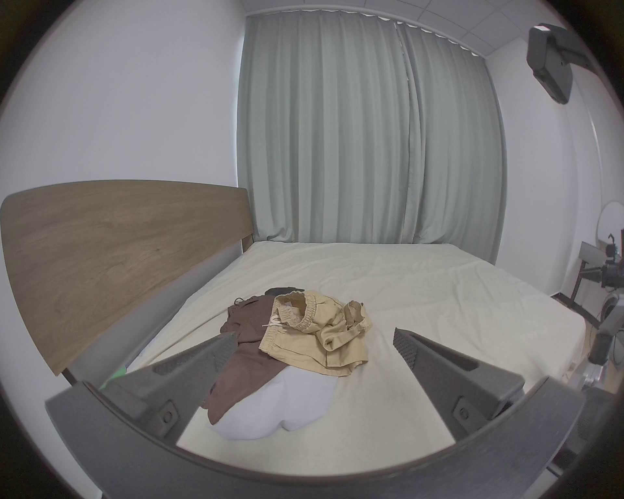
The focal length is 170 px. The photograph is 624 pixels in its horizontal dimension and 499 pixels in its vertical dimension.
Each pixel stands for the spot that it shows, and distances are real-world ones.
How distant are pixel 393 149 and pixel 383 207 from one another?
0.519 metres

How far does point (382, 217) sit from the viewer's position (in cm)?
146.3

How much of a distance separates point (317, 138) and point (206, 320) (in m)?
1.435

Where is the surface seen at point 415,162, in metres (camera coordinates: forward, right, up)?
(1.221, 0.899, 0.762)

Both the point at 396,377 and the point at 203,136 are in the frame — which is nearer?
the point at 396,377

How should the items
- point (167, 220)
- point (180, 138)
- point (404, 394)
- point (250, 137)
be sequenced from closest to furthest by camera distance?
point (404, 394) → point (167, 220) → point (180, 138) → point (250, 137)

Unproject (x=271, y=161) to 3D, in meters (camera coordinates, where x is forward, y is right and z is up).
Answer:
(1.270, -0.334, 0.730)

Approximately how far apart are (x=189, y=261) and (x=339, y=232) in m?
1.188

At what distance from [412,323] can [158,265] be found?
2.965 feet

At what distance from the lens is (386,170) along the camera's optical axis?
1.312 metres

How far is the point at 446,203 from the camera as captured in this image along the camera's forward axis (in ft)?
4.344

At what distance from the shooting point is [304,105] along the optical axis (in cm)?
112.4

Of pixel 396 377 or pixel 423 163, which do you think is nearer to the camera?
pixel 396 377

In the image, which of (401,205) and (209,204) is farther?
(401,205)

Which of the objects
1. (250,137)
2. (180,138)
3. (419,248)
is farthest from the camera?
(419,248)

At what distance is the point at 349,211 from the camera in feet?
4.662

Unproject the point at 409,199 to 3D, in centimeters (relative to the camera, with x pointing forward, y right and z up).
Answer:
(133.6, 87.0, 45.3)

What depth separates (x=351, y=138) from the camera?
1216 mm

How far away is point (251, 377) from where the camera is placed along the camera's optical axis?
27.9cm

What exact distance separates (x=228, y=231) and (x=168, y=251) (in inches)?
20.90

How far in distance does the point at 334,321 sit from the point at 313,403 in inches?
8.87

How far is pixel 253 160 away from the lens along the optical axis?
1.234 m

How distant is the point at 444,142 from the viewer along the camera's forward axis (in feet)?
3.758
